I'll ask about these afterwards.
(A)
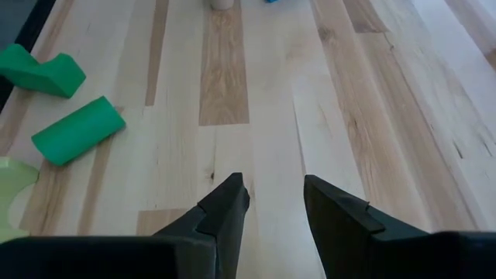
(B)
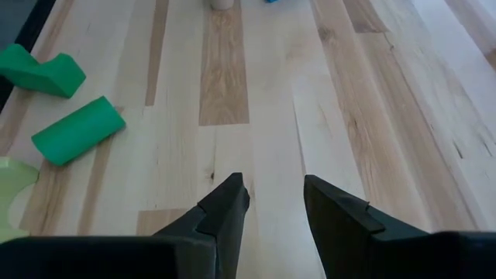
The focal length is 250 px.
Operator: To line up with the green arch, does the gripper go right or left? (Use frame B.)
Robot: left
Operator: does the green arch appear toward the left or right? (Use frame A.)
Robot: left
